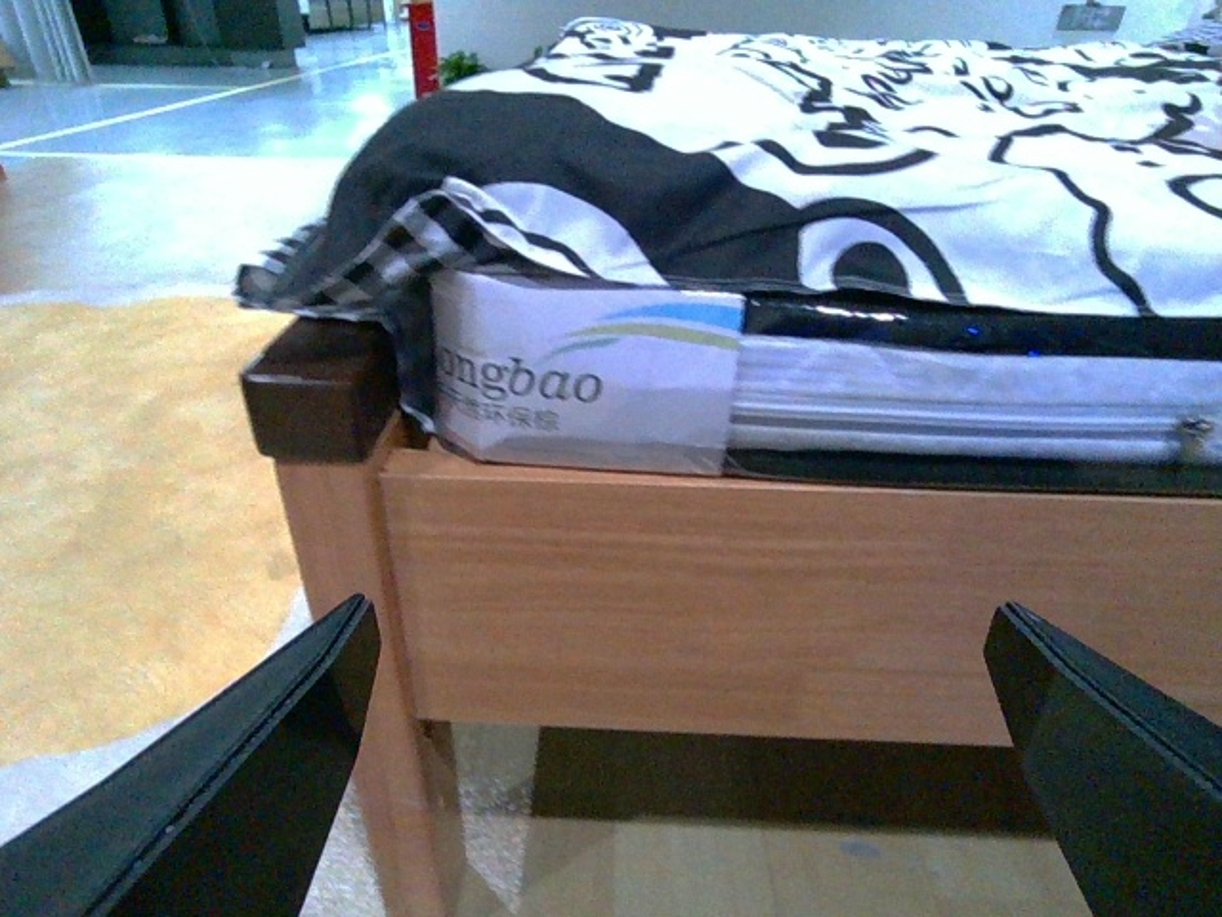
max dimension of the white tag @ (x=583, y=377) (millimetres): 126
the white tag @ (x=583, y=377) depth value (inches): 12.1
